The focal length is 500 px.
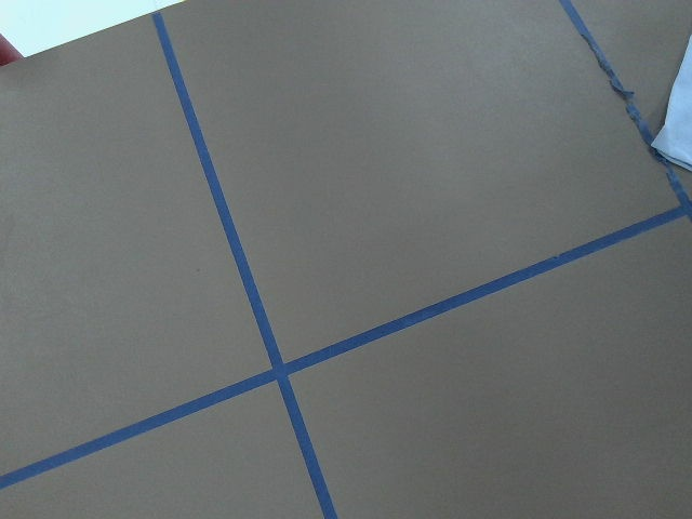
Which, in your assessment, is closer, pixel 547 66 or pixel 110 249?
pixel 110 249

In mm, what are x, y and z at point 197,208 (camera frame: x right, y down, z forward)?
(-142, -52, 478)

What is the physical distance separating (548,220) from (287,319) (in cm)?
25.7

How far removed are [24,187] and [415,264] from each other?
386 mm

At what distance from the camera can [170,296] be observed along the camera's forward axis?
0.46 m

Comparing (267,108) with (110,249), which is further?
(267,108)

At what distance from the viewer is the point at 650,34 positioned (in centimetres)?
51.0

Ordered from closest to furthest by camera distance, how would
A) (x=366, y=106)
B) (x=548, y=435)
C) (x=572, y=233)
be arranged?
(x=548, y=435) < (x=572, y=233) < (x=366, y=106)

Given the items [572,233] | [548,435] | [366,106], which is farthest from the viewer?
[366,106]

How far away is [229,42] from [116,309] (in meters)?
0.29

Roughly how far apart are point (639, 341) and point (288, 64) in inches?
16.61

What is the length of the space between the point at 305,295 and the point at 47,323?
23.6cm

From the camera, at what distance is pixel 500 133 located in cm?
48.8

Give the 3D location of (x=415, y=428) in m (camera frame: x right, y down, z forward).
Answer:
(0.058, 0.140, 0.424)

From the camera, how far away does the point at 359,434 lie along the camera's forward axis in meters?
0.42

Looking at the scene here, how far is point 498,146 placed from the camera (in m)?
0.48

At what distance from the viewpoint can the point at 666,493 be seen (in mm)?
405

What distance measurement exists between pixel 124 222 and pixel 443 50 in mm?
359

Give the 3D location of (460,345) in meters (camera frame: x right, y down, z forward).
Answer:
(0.099, 0.073, 0.440)

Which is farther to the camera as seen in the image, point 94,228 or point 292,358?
point 94,228

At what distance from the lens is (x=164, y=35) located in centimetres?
52.8

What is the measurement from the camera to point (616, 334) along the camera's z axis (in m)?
0.44

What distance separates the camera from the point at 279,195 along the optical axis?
479mm
